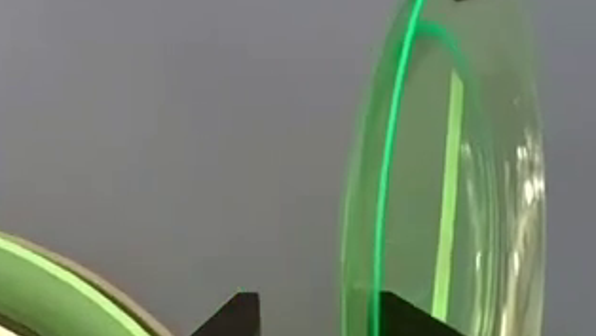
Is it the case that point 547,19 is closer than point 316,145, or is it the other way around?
point 316,145

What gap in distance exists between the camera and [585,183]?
28.4 cm

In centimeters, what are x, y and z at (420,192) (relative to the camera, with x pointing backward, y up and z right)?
(-25.8, -1.1, 5.0)

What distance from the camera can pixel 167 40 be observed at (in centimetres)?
28.7

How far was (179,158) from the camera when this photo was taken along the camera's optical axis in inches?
9.70

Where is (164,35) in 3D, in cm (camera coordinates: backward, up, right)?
(-28.8, 6.2, -6.3)

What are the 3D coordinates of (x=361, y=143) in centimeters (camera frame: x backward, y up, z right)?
(-24.9, 0.9, 2.5)

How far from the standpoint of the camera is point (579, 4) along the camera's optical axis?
373mm

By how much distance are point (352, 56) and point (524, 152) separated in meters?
0.092

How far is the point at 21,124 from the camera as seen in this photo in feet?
0.791

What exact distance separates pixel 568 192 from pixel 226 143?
15.2 cm

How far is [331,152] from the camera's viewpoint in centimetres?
26.5

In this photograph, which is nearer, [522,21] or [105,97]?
[105,97]

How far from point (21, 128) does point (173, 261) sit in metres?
0.085

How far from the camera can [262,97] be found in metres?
0.277

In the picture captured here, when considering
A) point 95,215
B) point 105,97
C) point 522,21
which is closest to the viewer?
point 95,215

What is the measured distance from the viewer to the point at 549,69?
33.0 centimetres

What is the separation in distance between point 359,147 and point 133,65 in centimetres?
10.7

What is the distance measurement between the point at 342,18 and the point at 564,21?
13.1 centimetres

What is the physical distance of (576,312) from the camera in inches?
9.44

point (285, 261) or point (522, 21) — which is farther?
point (522, 21)

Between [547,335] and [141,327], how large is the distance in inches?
6.05

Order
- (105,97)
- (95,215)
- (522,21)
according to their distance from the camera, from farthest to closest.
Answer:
1. (522,21)
2. (105,97)
3. (95,215)
